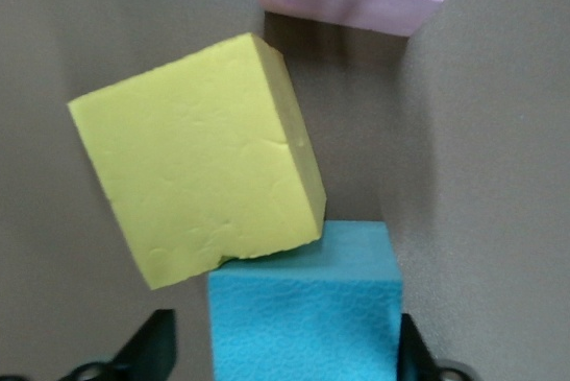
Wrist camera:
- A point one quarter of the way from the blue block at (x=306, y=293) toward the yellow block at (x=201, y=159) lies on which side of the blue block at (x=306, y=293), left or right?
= left
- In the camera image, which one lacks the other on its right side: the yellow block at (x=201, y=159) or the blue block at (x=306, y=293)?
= the blue block
